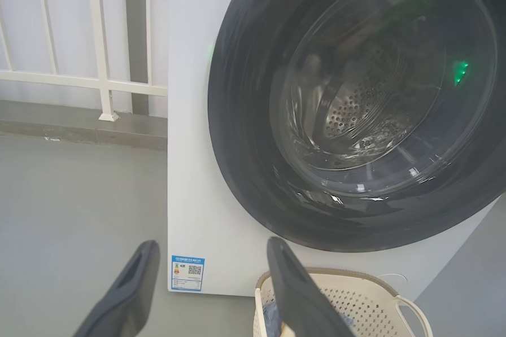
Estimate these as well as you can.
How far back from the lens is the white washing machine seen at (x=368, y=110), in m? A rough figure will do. About 0.44 metres from the camera.
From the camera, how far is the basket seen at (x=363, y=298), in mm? Around 560 millimetres.
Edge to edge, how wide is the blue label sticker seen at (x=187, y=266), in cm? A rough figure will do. About 6 centimetres, judging by the image.
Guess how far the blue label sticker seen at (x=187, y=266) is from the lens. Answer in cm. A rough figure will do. Around 54 centimetres.
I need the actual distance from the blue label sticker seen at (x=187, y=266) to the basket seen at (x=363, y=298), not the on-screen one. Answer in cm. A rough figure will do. About 36 centimetres apart.
